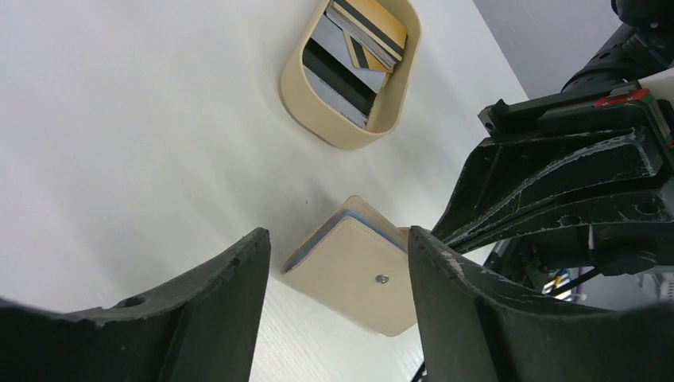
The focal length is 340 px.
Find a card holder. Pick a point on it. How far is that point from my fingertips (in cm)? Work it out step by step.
Where the fingertips would meet: at (337, 235), depth ≈ 14.9 cm
Card holder: at (347, 270), depth ≈ 23.0 cm
Ahead = object depth - fingertip depth = 23.0 - 14.9 = 8.1 cm
Right of the fingertips ≈ 0.5 cm
Down from the fingertips ≈ 3.3 cm
Distance = √(ahead² + right² + down²) = √(8.1² + 0.5² + 3.3²) = 8.8 cm
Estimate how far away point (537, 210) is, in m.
0.19
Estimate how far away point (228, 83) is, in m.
0.26
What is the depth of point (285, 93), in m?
0.28
